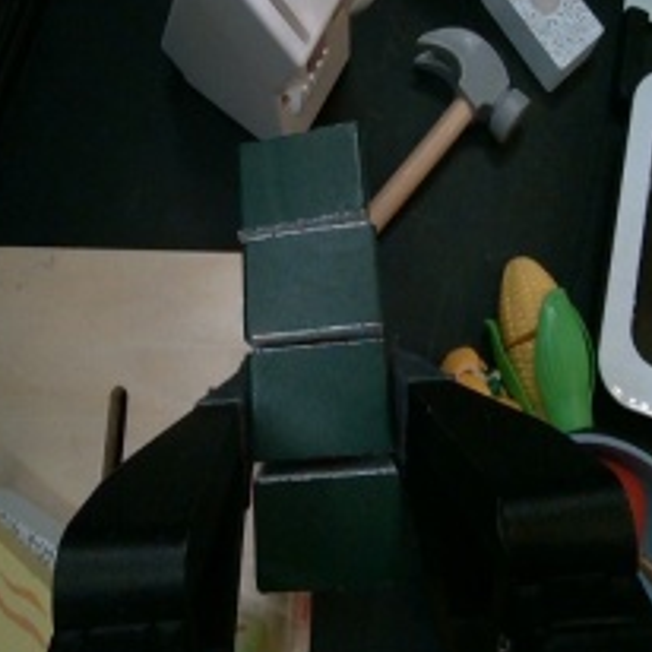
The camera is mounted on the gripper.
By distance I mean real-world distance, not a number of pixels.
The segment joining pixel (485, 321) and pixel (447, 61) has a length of 12.2 centimetres.
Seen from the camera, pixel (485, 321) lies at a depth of 27.2 centimetres.
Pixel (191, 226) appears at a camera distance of 29.8 centimetres.
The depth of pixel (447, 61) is 29.8 centimetres.
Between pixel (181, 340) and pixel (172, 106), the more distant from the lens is pixel (172, 106).
